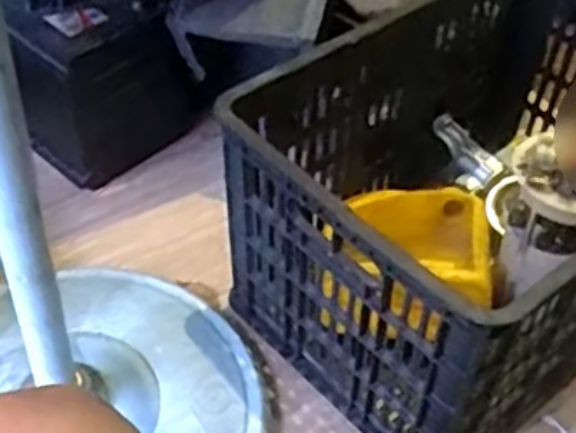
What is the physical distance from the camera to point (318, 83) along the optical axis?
0.85 meters

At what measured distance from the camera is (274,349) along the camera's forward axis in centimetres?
92.3

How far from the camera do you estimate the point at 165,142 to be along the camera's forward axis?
114.4 cm

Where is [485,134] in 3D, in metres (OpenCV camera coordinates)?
(0.256, -0.106, 1.130)

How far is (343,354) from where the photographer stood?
0.83 meters

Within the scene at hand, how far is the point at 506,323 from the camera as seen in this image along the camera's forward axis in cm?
62.5

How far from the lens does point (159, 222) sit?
1064 millimetres

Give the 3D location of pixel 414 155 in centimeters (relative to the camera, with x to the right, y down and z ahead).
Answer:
(15.9, -7.5, 108.7)

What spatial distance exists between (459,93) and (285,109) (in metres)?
0.31

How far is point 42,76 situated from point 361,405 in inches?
19.02

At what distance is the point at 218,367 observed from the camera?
0.86 meters

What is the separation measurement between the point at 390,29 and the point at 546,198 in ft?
0.76

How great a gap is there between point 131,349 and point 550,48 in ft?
2.00

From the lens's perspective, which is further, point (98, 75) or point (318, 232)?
point (98, 75)

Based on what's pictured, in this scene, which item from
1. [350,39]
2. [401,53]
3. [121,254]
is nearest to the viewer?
[350,39]

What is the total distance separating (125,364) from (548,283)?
428 millimetres

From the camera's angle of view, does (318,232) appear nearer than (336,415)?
Yes

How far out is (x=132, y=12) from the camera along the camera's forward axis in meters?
0.98

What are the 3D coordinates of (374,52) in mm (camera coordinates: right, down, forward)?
(88, -165, 887)

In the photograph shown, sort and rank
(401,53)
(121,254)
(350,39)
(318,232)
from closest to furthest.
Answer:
(318,232), (350,39), (401,53), (121,254)

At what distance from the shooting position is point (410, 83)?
982mm

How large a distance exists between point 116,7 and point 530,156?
0.47 metres
